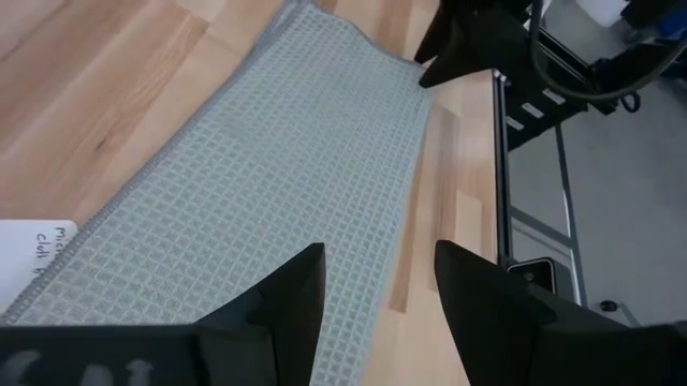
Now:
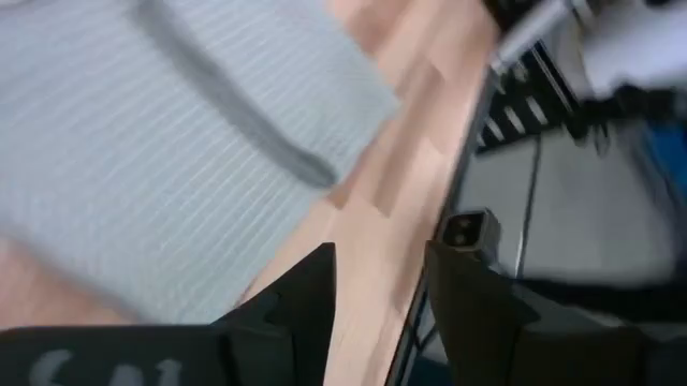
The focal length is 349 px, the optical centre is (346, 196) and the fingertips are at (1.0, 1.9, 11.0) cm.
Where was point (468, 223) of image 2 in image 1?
[534, 277]
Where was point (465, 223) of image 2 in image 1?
[531, 277]
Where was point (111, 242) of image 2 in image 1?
out of view
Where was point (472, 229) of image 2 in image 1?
[542, 282]
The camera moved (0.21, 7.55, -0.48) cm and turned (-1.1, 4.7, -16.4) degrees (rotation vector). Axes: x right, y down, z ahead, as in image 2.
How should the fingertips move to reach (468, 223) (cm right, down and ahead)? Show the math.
In image 1: (534, 277)
Lens distortion: small
Without the rotation = (534, 277) rotated by (1.1, -4.7, 16.4) degrees = (470, 311)
Shift in y = 311 - 223 = 88 px
Pixels from centre = 311 - 196 = 115 px
Depth = (focal length · move down - pixels from centre · move ahead) / shift = (349 · 7.55 - 115 · (-0.48)) / 88 = (2634.95 - (-55.2)) / 88 = 2690.15 / 88 = 30.6 cm
Right of the camera = (x - centre x) · depth / focal length = (468 - 346) · 30.6 / 349 = 10.7 cm
Down from the camera = (y - centre y) · depth / focal length = (223 - 196) · 30.6 / 349 = 2.4 cm
Offset = (right, down, depth) - fingertips = (10.7, 2.4, 30.6) - (1.0, 1.9, 11.0) = (9.7, 0.5, 19.6) cm
Between the fingers? no
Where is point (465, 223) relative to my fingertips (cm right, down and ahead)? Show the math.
In image 1: (531, 277)
Lens distortion: small
Without the rotation = (531, 277) rotated by (1.1, -4.7, 16.4) degrees = (468, 310)
Shift in y = 310 - 223 = 87 px
Pixels from centre = 310 - 196 = 114 px
Depth = (focal length · move down - pixels from centre · move ahead) / shift = (349 · 7.55 - 114 · (-0.48)) / 87 = (2634.95 - (-54.72)) / 87 = 2689.67 / 87 = 30.9 cm
Right of the camera = (x - centre x) · depth / focal length = (465 - 346) · 30.9 / 349 = 10.5 cm
Down from the camera = (y - centre y) · depth / focal length = (223 - 196) · 30.9 / 349 = 2.4 cm
Offset = (right, down, depth) - fingertips = (10.5, 2.4, 30.9) - (1.0, 1.9, 11.0) = (9.5, 0.5, 19.9) cm
Between the fingers? no
